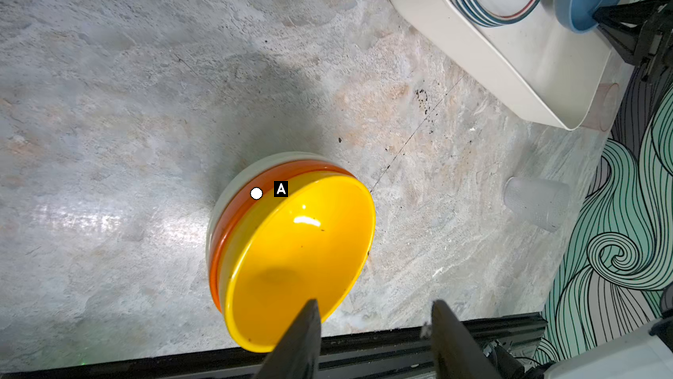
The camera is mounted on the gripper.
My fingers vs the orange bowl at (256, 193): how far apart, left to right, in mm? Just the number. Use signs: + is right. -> -63
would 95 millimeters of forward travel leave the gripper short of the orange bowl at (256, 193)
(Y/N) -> N.
